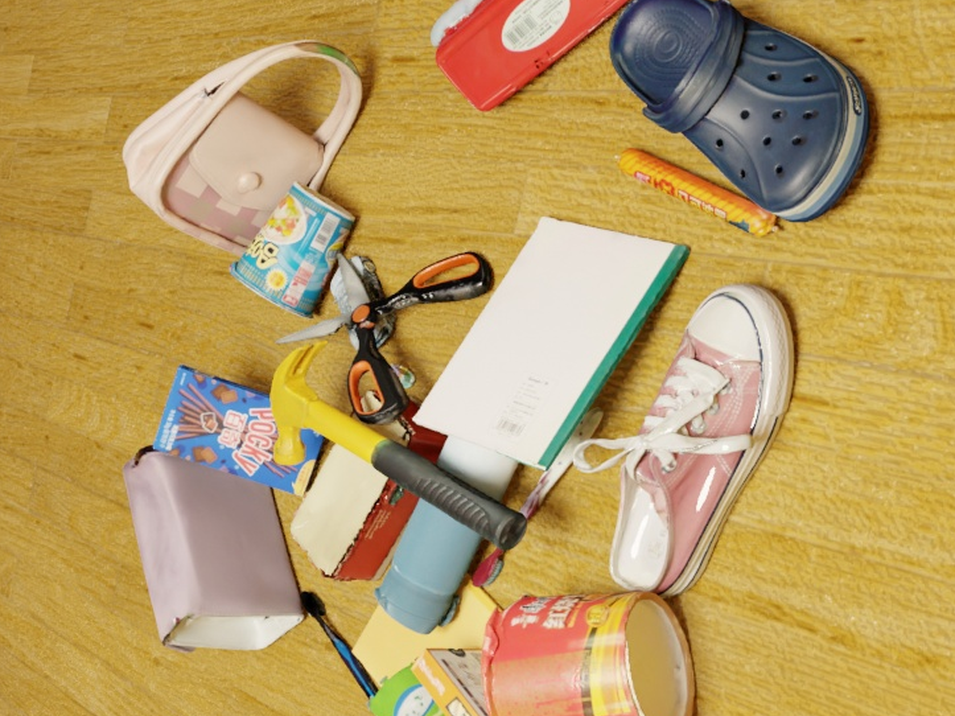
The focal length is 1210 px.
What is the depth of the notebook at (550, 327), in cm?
95.6
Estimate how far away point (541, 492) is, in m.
0.990
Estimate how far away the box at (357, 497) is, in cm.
110.4
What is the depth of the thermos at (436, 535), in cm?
101.8
